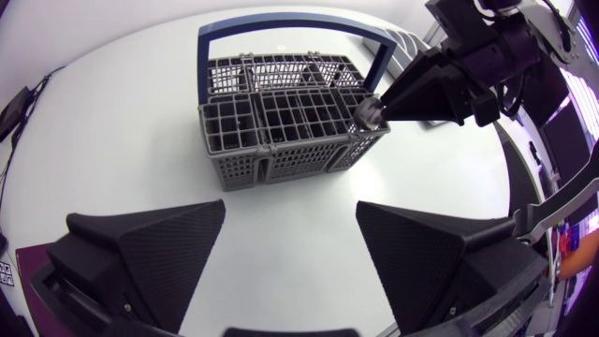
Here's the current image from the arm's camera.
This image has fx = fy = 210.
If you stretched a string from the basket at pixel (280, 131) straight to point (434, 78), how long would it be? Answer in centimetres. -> 16.2
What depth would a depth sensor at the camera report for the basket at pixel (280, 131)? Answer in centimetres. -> 22.6
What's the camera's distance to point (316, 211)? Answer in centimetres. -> 30.5
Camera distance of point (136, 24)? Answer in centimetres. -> 43.4
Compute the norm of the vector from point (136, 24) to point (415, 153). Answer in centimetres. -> 84.1
